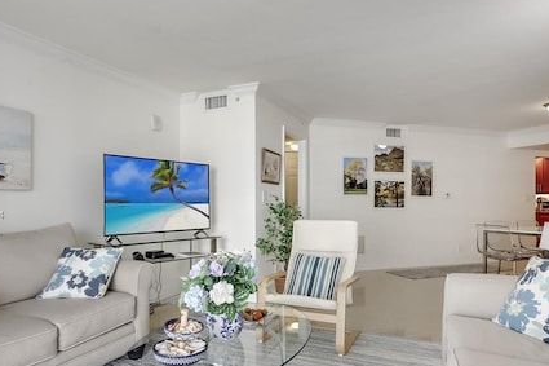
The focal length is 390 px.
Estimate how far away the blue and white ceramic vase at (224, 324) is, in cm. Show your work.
Edges: (205, 321), (244, 321)
True span ≈ 18.3 cm
Apparent span = 244 − 205 = 39 px
Distance = focal length × true span ÷ apparent span = 390 × 18.3 ÷ 39 = 183.0 cm
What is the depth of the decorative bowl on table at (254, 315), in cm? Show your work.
Edges: (243, 313), (268, 314)
True span ≈ 14.1 cm
Apparent span = √((268 − 243)² + (314 − 313)²) = 25 px
Distance = focal length × true span ÷ apparent span = 390 × 14.1 ÷ 25 = 220.0 cm
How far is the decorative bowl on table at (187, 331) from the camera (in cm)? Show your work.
Edges: (163, 328), (203, 329)
True span ≈ 18.9 cm
Apparent span = √((203 − 163)² + (329 − 328)²) = 40 px
Distance = focal length × true span ÷ apparent span = 390 × 18.9 ÷ 40 = 184.3 cm
